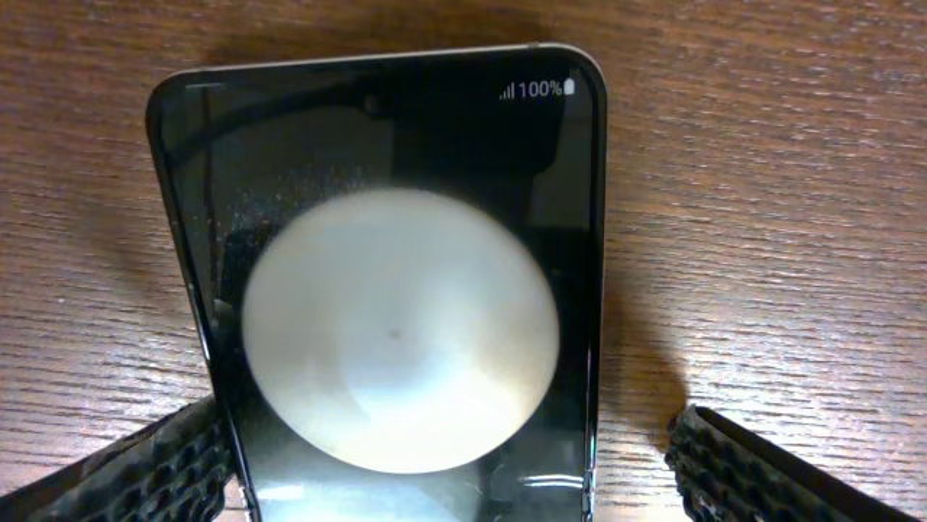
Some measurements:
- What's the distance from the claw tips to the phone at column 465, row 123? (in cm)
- 6.0 cm
